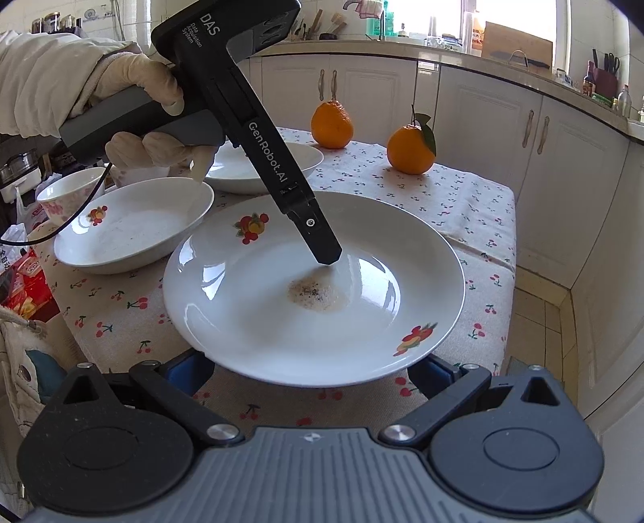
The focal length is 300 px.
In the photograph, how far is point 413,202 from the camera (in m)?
0.363

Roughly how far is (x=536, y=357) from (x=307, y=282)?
3.373 feet

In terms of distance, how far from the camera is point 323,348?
146 mm

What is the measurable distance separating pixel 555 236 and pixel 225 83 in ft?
4.009

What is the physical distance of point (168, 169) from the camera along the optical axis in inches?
15.47

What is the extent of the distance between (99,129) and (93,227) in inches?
6.88

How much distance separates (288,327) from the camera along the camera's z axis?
158 mm

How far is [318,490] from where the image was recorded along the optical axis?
41 millimetres

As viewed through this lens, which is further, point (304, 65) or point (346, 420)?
point (304, 65)

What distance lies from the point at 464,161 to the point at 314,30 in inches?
47.69

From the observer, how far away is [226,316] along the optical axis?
15.7cm

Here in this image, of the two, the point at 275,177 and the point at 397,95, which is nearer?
the point at 275,177

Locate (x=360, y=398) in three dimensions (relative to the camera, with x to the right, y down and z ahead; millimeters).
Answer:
(27, 69, 158)

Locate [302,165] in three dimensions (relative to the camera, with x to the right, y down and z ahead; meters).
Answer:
(-0.013, -0.162, 0.418)

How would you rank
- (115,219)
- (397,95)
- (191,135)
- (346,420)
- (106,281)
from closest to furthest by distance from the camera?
(346,420) < (191,135) < (106,281) < (115,219) < (397,95)

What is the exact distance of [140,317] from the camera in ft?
0.643

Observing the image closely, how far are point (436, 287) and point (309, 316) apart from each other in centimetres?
7.2

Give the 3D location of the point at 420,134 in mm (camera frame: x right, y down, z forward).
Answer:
(167, -217, 401)

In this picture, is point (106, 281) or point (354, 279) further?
point (106, 281)

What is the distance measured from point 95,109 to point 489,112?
1.104 meters

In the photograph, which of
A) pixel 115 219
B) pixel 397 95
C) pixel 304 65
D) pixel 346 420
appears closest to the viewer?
pixel 346 420

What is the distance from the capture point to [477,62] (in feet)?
2.249

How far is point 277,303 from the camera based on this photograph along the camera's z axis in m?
0.172
